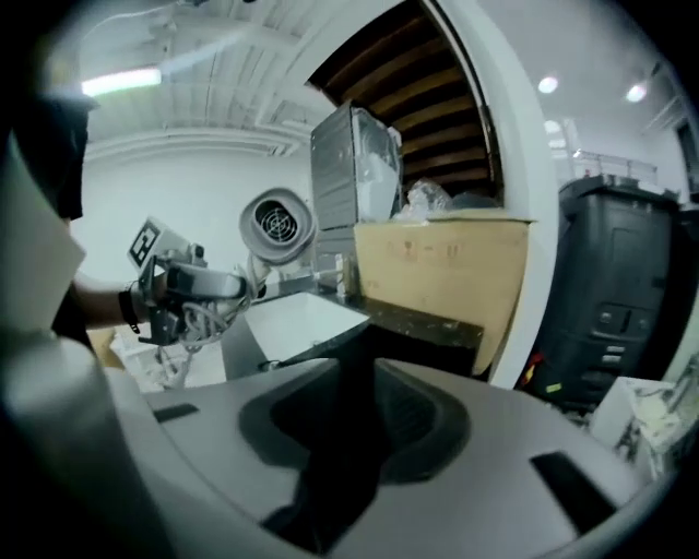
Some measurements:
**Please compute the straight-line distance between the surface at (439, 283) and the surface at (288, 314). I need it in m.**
0.557 m

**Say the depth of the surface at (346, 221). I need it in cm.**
100.3 cm

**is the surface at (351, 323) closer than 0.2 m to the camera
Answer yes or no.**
No

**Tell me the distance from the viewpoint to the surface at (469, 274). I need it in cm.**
34.9 cm

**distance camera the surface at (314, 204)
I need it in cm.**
120.0 cm

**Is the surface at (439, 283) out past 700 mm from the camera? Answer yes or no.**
No

